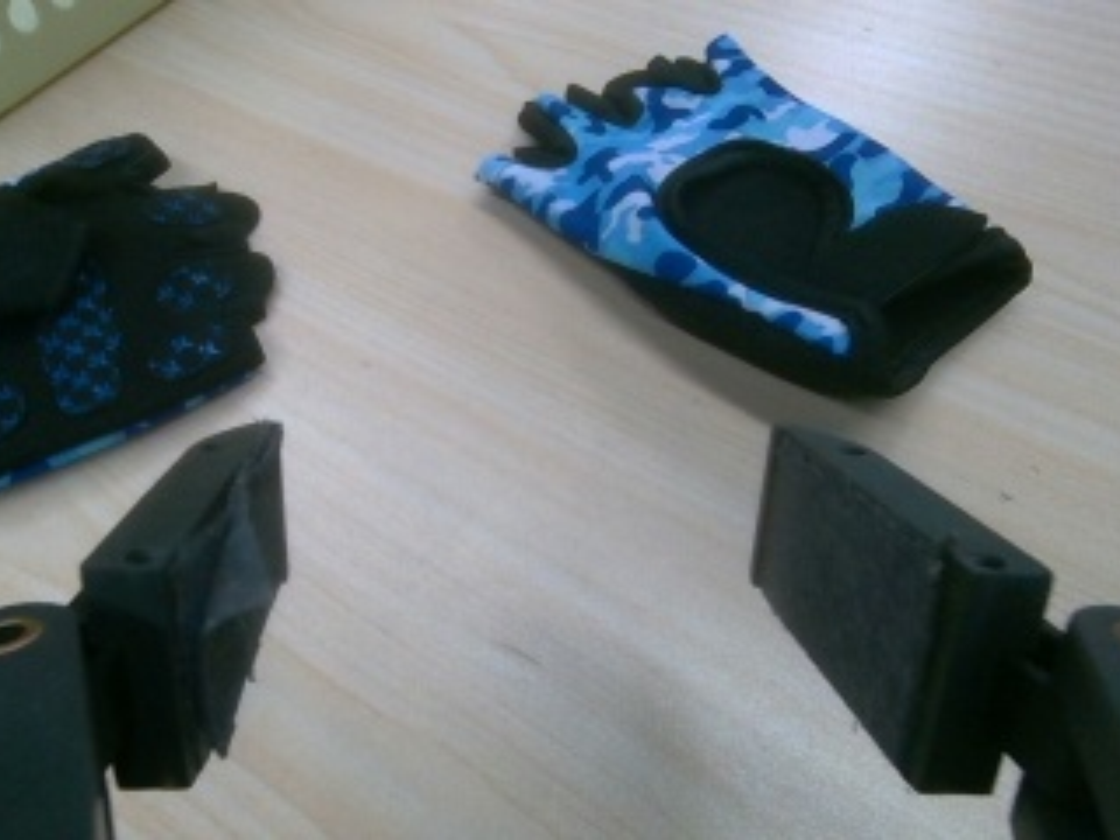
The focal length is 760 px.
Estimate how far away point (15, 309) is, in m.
0.17
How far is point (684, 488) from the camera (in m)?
0.16
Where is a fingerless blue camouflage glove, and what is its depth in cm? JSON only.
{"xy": [799, 250], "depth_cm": 17.8}
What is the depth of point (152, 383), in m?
0.17
